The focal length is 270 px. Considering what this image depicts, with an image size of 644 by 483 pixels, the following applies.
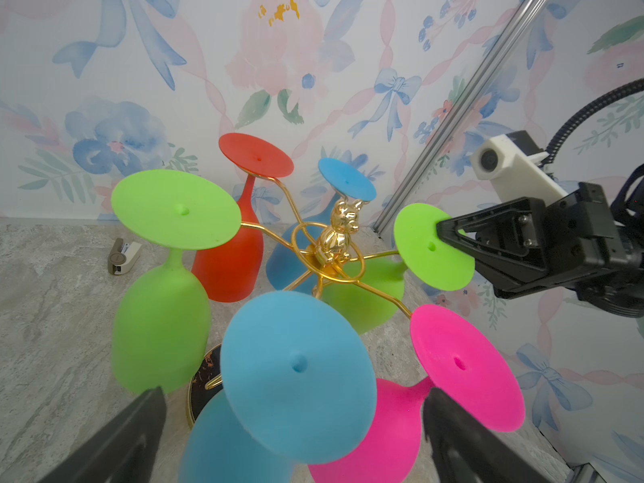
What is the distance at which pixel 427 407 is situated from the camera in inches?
3.73

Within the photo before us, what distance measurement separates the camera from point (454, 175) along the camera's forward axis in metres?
0.849

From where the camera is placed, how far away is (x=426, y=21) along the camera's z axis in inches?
24.08

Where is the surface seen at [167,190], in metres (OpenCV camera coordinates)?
(-0.102, -0.031, 0.169)

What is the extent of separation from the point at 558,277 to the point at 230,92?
524 millimetres

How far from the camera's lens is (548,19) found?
2.268 ft

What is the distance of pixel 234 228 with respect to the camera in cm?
17.4

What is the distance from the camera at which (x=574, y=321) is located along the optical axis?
65.2 cm

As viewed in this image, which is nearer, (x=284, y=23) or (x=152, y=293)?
(x=152, y=293)

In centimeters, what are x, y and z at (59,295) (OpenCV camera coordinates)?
(-39.0, 7.5, 36.0)

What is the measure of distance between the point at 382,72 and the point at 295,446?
70.0cm

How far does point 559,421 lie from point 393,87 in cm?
81.6

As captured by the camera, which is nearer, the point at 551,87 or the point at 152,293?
the point at 152,293

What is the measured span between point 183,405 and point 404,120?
779mm

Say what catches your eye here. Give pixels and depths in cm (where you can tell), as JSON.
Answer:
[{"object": "gold bear", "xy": [338, 232], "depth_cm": 20.9}, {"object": "pink glass", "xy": [465, 367]}, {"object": "blue glass", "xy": [298, 367]}]

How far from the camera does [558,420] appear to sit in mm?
672

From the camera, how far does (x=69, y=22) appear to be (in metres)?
0.332

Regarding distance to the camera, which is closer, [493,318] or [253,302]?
[253,302]
